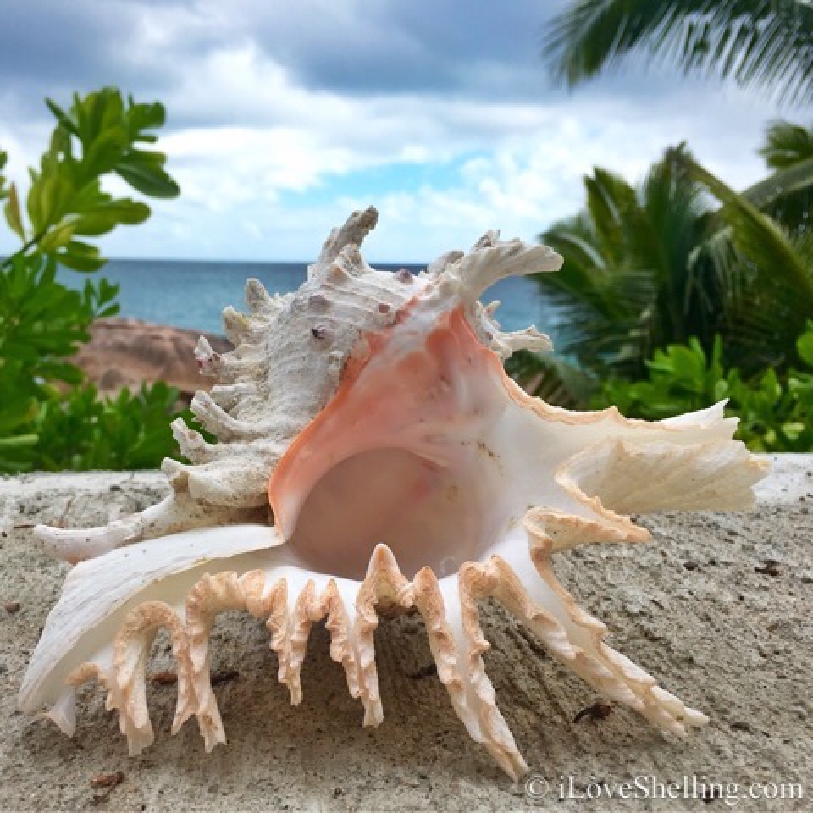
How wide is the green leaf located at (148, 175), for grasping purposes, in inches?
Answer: 2.0 inches.
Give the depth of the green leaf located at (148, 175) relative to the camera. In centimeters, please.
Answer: 187.4 centimeters.
